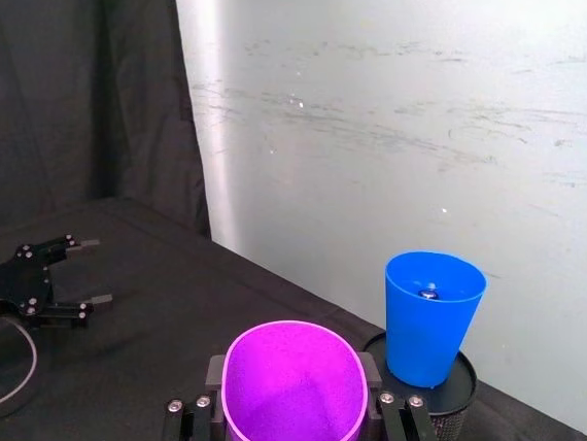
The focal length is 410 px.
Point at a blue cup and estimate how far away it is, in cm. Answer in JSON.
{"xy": [434, 289], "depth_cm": 29.7}
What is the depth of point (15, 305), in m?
0.358
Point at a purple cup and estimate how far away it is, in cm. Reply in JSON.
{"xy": [295, 383], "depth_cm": 16.9}
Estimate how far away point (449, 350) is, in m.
0.264
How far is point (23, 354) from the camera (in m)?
0.454
